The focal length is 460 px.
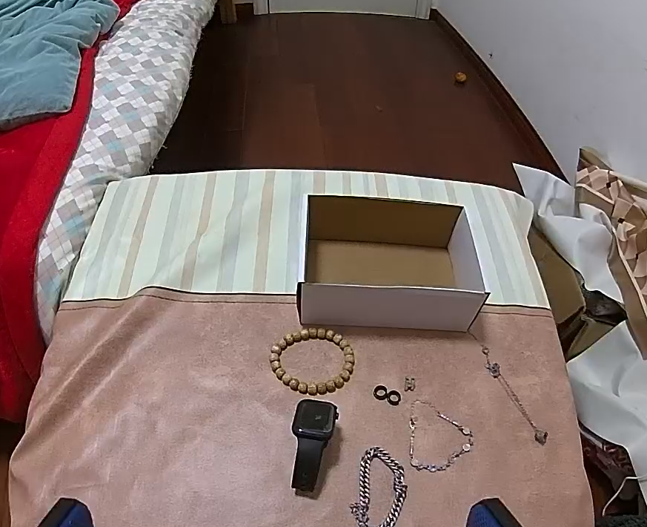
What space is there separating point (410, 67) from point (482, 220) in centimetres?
148.2

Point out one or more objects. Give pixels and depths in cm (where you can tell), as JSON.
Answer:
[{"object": "black smartwatch", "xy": [311, 444], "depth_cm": 33.9}, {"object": "thin silver link bracelet", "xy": [441, 437]}, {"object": "brown wooden bead bracelet", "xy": [313, 361]}, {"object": "cloth-covered counter", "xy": [200, 519], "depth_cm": 33.0}, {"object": "open white cardboard box", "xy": [393, 303], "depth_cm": 42.9}, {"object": "long thin chain", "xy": [515, 394]}]

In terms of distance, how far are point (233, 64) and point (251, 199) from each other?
144.5cm

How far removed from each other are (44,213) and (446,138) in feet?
4.23

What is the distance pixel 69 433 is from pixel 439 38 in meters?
2.35

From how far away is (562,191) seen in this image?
1.00m

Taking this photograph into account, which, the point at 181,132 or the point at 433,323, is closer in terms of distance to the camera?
the point at 433,323

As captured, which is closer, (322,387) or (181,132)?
(322,387)

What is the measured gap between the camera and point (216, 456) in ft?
1.21

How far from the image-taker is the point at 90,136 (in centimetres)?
63.5

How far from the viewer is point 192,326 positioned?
1.483 feet

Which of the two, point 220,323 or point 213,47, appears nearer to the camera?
point 220,323

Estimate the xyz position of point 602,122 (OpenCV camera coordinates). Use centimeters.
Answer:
(76.8, -43.3, 105.6)

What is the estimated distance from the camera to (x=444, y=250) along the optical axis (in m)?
0.54

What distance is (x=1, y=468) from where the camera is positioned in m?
0.72

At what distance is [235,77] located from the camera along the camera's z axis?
5.524 ft

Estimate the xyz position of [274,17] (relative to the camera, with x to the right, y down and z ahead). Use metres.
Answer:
(-0.217, -1.331, 2.170)

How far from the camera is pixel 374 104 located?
1.58m
